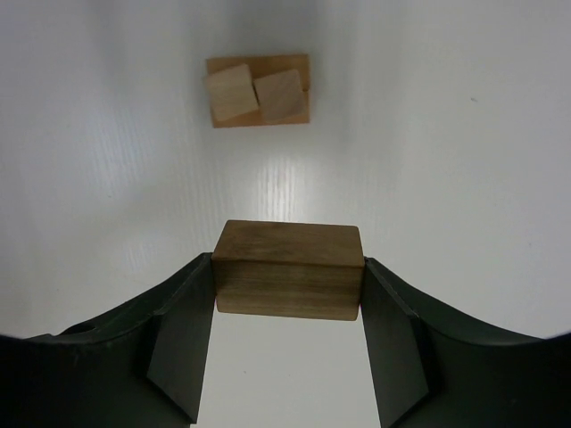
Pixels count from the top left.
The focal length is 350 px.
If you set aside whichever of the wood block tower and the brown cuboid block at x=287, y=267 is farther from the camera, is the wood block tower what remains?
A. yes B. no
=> B
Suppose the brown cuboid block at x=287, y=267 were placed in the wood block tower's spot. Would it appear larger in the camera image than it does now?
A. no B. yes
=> A
